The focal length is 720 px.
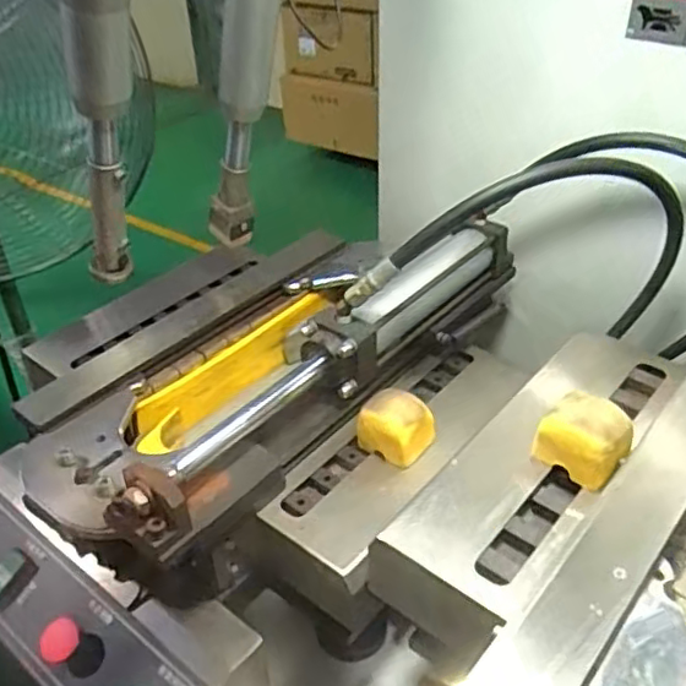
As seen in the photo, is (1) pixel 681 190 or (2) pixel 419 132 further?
(2) pixel 419 132

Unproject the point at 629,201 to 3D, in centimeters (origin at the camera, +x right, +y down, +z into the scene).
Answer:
(33.5, -16.6, 84.6)

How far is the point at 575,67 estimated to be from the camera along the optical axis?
965 mm

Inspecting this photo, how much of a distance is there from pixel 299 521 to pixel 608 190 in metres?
0.513

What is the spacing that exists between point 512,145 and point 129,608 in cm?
79.8

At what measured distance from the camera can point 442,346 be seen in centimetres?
88.2

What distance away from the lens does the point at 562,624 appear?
0.467 meters

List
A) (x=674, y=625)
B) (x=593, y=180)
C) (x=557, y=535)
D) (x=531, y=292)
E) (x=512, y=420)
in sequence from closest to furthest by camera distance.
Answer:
(x=674, y=625)
(x=557, y=535)
(x=512, y=420)
(x=593, y=180)
(x=531, y=292)

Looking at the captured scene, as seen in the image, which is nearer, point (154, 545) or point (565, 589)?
point (565, 589)

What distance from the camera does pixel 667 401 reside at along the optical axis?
645 millimetres

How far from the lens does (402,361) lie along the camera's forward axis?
82.2cm

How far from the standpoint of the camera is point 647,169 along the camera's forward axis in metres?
0.708

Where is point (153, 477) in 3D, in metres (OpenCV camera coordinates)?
(-0.158, 0.112, 0.604)

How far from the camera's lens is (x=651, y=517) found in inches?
20.86

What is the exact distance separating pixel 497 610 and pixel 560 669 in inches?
2.53

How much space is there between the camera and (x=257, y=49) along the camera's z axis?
0.766m

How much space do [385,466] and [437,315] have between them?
20.4cm

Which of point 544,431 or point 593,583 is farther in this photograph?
point 544,431

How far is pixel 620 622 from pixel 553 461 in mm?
159

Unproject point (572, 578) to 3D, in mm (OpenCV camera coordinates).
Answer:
(159, 163, 499)

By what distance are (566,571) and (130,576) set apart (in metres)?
0.437

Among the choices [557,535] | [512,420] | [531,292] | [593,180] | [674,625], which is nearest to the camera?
[674,625]

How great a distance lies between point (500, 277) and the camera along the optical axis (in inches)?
35.99
